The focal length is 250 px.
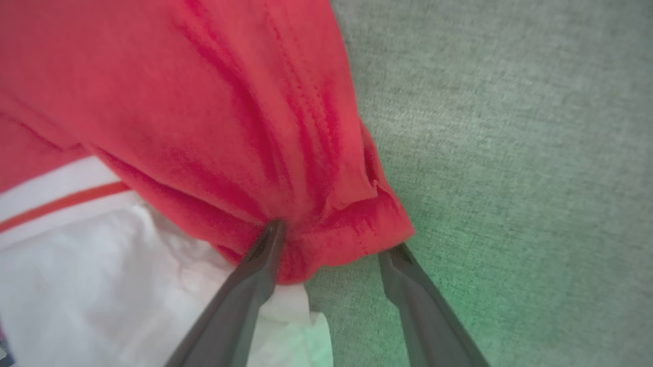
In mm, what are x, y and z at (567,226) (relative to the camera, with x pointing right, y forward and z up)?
(77, 79, -8)

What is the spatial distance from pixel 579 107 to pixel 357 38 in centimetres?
7.0

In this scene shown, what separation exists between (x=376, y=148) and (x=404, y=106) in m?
0.01

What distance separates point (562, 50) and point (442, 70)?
36mm

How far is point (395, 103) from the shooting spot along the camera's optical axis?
7.9cm

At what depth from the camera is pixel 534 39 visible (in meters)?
0.07

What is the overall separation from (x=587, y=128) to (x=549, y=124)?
1.2 cm

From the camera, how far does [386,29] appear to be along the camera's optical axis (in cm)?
7.4

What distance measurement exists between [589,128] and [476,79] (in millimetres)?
38

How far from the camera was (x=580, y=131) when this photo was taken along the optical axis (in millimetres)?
73

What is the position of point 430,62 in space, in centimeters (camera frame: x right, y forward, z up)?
(3.1, 7.5, 4.2)

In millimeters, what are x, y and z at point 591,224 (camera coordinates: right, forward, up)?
(85, 78, -7)

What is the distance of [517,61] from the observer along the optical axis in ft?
0.24

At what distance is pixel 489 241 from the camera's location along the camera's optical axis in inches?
3.31

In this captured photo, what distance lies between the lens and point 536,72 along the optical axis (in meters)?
0.07

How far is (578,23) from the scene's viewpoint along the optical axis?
0.07 meters

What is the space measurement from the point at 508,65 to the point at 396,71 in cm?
3.3

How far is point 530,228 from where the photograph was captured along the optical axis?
8.1cm
